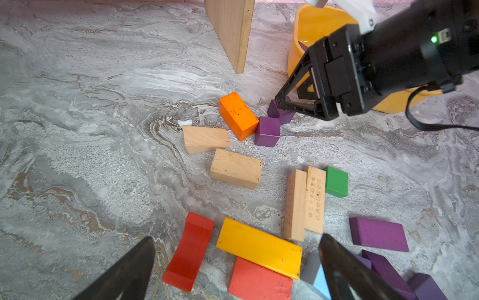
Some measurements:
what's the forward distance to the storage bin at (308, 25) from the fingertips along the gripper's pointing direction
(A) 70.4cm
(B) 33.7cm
B

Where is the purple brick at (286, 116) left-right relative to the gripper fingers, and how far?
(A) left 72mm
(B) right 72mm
B

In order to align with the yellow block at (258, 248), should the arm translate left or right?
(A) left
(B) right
B

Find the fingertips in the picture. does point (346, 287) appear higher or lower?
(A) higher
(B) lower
B

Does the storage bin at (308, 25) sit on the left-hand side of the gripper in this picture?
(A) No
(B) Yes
A

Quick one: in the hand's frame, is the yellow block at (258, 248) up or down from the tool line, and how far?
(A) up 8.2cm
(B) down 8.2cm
B

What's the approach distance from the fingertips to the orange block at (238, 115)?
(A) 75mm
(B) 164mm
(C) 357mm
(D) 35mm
B

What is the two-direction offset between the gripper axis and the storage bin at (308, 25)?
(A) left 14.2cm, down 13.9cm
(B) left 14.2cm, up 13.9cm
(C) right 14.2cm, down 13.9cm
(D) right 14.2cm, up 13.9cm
D

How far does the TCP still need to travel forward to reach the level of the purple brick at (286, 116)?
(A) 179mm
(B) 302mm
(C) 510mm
A

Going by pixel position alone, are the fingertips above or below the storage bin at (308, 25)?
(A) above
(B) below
B

